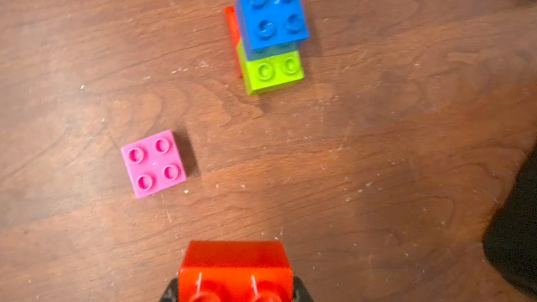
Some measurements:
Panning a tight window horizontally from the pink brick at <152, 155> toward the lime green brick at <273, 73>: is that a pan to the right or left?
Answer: right
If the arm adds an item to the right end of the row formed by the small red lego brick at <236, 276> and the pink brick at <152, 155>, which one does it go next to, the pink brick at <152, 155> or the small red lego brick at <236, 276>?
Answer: the small red lego brick
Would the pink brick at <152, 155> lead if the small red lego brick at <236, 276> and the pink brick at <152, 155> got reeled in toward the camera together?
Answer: no
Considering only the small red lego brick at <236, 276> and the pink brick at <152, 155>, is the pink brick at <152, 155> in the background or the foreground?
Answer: the background
